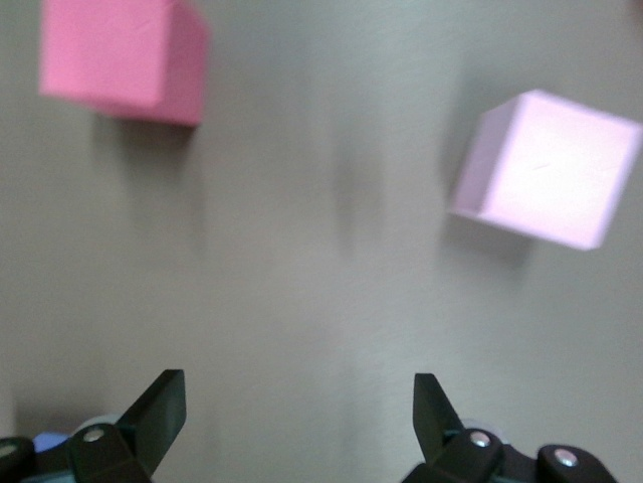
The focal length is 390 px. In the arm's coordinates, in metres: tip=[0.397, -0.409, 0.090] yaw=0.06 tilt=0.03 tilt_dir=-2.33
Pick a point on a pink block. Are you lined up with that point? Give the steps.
Pink block: pixel (550, 163)
Where the gripper would land: (313, 321)
Offset right in the picture ≈ 0.123 m
Offset up in the picture ≈ 0.097 m
Picture right, in the arm's axes = (cos(yaw), sin(yaw)) = (cos(0.06), sin(0.06)) = (0.998, 0.060)
Picture up, in the arm's axes = (-sin(yaw), cos(yaw)) = (-0.060, 0.998)
Move = offset right × picture right + offset up × picture up = 0.123 × (0.998, 0.060) + 0.097 × (-0.060, 0.998) = (0.117, 0.104) m
Goal = tip + move = (0.397, -0.409) + (0.117, 0.104) = (0.514, -0.305) m
Length of the move = √(0.117² + 0.104²) = 0.157 m
Lined up (within 0.02 m)? 0.157 ≥ 0.02, so no
